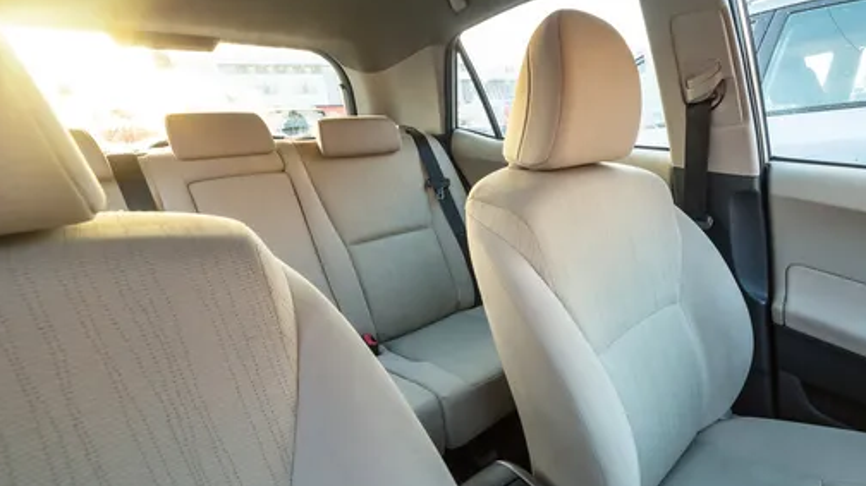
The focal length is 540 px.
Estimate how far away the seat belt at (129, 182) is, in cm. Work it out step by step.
Endpoints: (121, 153), (143, 211)
True span ~ 19.4 cm
Span in pixels = sqrt((143 - 121)**2 + (211 - 153)**2) = 62 px
Depth = focal length * true span / span in pixels = 540 * 19.4 / 62 = 169.0 cm
